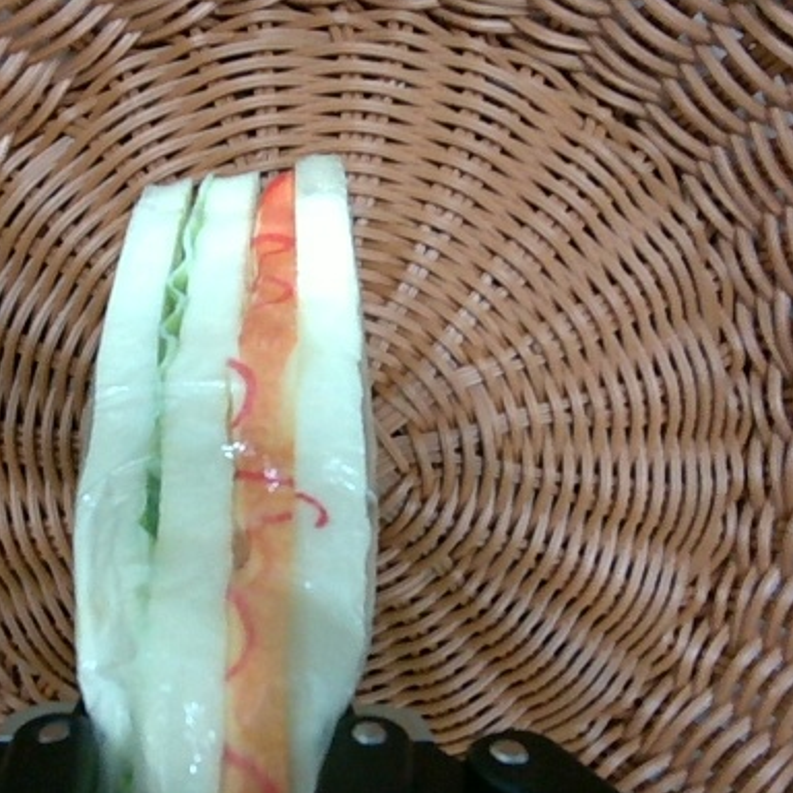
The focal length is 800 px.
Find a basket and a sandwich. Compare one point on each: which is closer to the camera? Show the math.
Basket: pixel (612, 381), depth ≈ 20.2 cm
Sandwich: pixel (228, 527), depth ≈ 12.9 cm
Comparison: 12.9 < 20.2
Closer to the camera: sandwich
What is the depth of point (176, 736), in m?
0.12
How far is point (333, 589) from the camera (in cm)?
12.6
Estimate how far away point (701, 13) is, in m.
0.17
